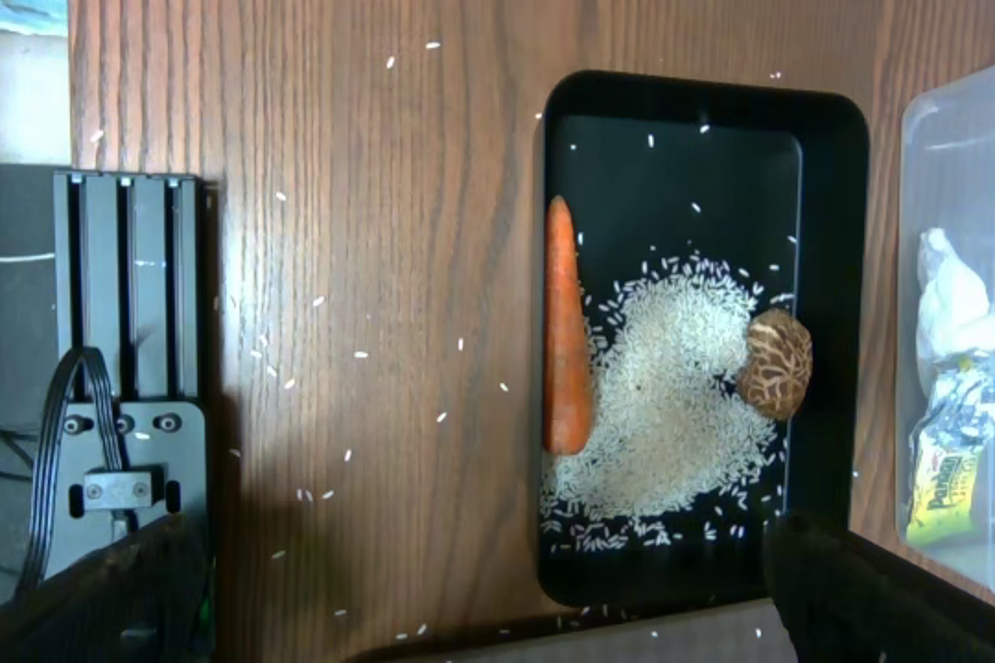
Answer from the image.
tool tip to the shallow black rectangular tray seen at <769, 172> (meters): 0.332
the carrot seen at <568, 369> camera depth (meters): 0.309
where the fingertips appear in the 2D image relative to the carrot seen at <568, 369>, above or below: below
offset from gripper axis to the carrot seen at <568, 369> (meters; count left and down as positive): (-0.043, 0.081)
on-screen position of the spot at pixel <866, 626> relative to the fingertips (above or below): below
